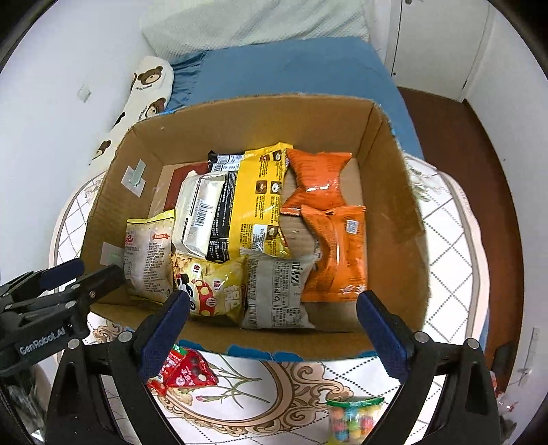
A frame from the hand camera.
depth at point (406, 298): 14.7 cm
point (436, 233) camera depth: 22.8 cm
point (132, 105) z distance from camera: 84.9 cm
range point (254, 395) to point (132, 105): 136.6 cm
